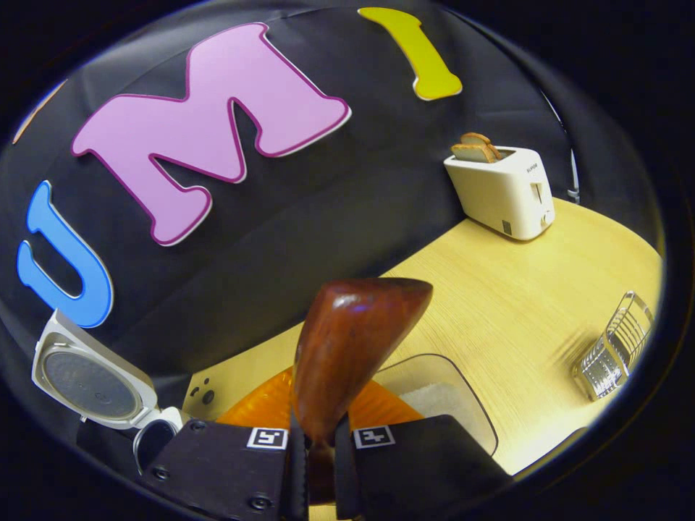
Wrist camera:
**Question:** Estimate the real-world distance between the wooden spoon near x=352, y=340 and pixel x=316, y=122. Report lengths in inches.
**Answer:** 12.9 inches

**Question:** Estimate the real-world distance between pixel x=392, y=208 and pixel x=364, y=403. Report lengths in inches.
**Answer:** 15.0 inches

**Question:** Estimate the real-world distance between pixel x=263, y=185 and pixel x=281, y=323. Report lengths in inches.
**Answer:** 13.1 inches

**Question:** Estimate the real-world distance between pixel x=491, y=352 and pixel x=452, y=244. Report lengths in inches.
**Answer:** 11.3 inches

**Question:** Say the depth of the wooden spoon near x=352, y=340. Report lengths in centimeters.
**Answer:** 5.8 centimeters

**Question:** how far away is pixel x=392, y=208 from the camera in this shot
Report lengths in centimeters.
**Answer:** 41.4 centimeters

